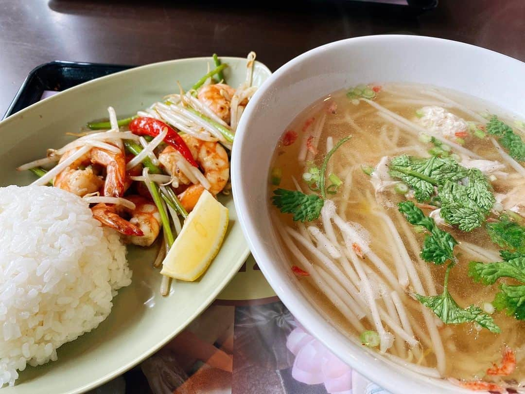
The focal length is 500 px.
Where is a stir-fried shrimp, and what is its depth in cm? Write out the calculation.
Pixel: (205, 162)
Edges: (158, 160), (229, 171)
Span in pixels = √((229 - 158)² + (171 - 160)²) = 72 px
True span ≈ 5.3 cm
Distance = focal length · true span / span in pixels = 500 · 5.3 / 72 = 36.8 cm
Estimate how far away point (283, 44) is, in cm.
46.3
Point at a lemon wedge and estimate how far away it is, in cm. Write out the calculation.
Pixel: (197, 240)
Edges: (176, 278), (218, 202)
Span in pixels = √((218 - 176)² + (278 - 202)²) = 87 px
True span ≈ 5.6 cm
Distance = focal length · true span / span in pixels = 500 · 5.6 / 87 = 32.2 cm
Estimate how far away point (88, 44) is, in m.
0.468
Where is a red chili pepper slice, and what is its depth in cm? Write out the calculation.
Pixel: (169, 138)
Edges: (133, 118), (198, 165)
Span in pixels = √((198 - 133)² + (165 - 118)²) = 80 px
True span ≈ 6.1 cm
Distance = focal length · true span / span in pixels = 500 · 6.1 / 80 = 38.1 cm
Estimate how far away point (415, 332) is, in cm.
23.7
